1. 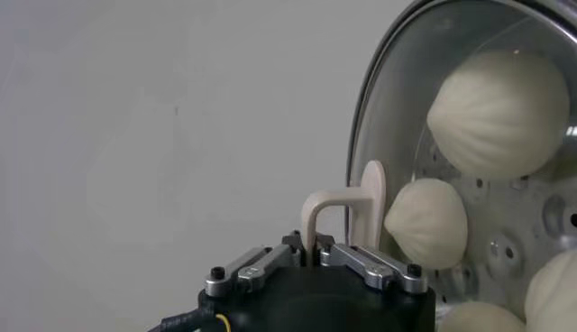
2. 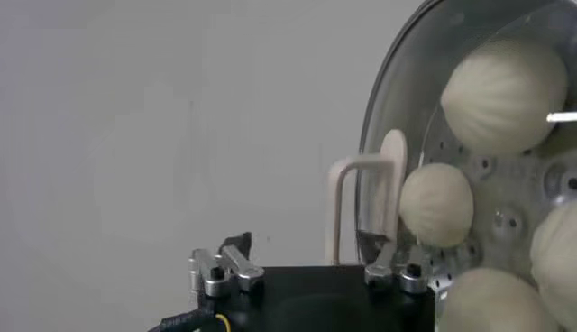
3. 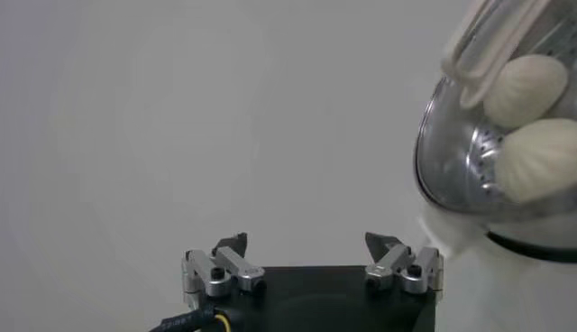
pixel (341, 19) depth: 20.7 inches
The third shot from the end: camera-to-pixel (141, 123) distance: 18.4 inches
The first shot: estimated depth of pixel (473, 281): 8.7 inches
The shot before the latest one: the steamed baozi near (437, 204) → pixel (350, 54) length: 12.8 inches
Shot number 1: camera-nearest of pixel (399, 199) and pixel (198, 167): pixel (399, 199)
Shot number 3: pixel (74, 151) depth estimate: 23.9 inches
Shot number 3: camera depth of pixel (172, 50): 21.8 inches
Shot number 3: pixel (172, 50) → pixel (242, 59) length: 5.2 inches
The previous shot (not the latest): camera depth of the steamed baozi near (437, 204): 9.8 inches
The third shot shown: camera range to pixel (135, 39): 21.8 inches
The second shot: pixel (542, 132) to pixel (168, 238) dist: 20.0 inches
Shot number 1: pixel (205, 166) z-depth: 18.9 inches
